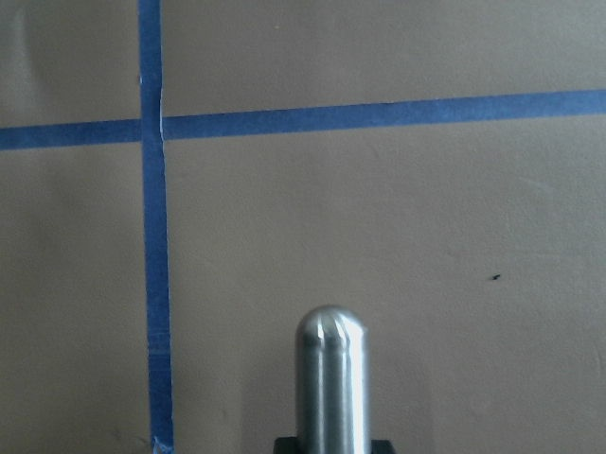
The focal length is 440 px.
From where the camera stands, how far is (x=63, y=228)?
18.7 cm

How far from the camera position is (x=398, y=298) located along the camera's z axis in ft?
0.573

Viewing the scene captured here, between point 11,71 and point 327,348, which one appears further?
point 11,71

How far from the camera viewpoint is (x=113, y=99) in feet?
0.614

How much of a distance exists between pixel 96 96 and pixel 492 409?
0.206 metres

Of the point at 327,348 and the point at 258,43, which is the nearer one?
the point at 327,348

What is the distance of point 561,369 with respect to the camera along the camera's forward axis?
169mm

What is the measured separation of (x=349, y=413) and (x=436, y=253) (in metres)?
0.071

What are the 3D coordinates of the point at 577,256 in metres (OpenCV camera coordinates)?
(0.106, 0.011, 0.171)

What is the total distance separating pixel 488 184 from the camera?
6.86 inches

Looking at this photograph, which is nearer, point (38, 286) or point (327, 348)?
point (327, 348)

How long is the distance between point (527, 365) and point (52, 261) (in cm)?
19.8

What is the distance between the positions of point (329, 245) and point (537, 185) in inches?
3.35

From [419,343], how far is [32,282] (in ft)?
0.535

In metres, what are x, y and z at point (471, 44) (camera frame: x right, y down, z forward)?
(0.067, -0.074, 0.177)

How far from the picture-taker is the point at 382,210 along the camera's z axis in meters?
0.177

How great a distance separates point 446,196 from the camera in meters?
0.175

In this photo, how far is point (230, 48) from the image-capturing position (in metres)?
0.184

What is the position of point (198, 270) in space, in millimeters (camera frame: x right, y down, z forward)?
(-43, 17, 182)

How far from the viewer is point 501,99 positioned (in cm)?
17.5

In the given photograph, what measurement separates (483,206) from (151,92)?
14.4cm
